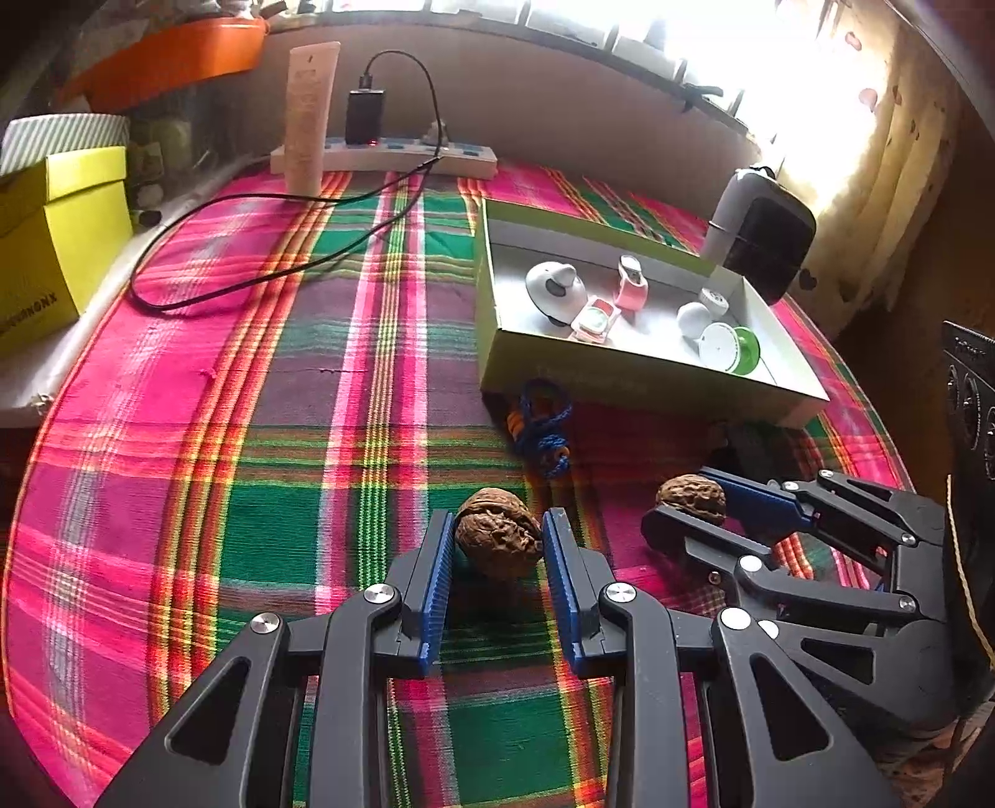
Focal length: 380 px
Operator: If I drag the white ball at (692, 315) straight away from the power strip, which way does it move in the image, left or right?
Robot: Right
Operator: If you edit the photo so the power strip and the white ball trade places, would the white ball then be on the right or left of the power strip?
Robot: Left
